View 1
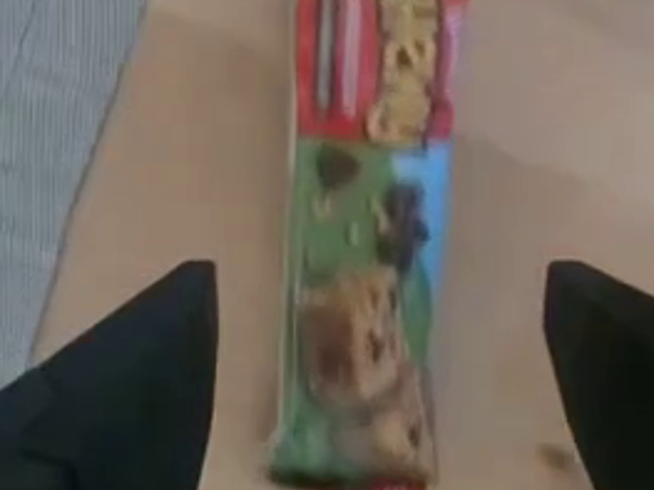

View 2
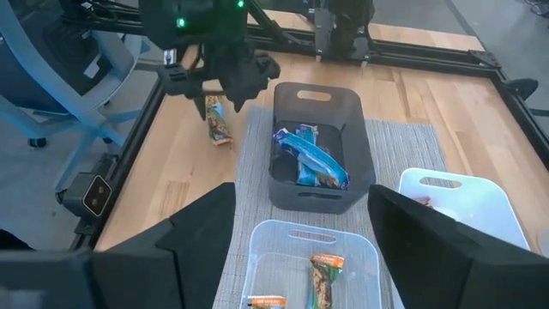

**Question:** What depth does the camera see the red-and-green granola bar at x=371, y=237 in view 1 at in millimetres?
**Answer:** 145

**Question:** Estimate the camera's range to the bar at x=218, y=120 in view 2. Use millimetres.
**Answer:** 489

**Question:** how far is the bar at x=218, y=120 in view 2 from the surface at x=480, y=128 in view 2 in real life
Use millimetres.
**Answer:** 519

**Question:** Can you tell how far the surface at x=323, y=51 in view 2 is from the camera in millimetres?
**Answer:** 629

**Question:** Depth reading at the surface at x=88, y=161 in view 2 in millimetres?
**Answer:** 1359

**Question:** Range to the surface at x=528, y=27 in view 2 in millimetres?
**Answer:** 3012

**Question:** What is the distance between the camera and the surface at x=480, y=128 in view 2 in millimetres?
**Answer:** 555

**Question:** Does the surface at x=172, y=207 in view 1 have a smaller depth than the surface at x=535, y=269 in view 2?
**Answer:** no

